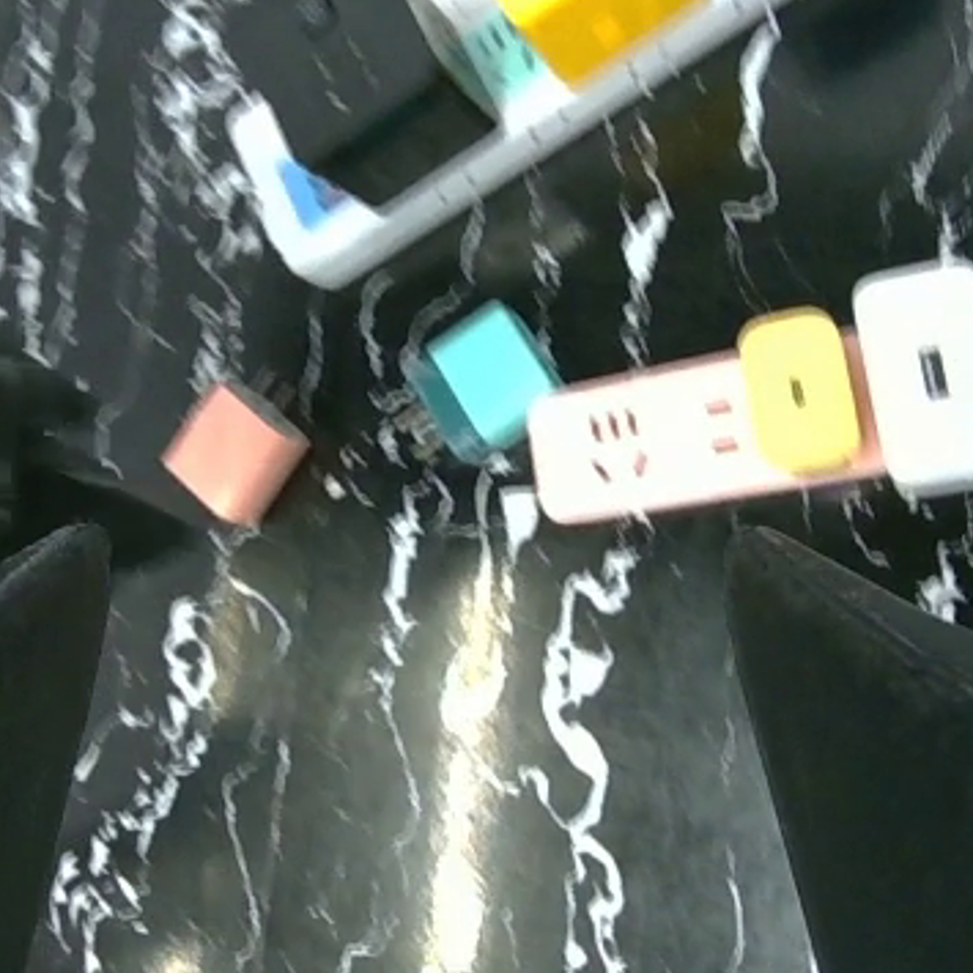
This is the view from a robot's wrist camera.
If I flick the white charger sideways toward whichever left-or-right border of the image is closest, does it go right or left? Right.
If you push the yellow plug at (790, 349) toward the centre of the photo, on which side of it are you, right or left? Right.
If the white charger were moved to the opposite side of the gripper, would it then be to the left of the gripper from the camera's view? Yes.
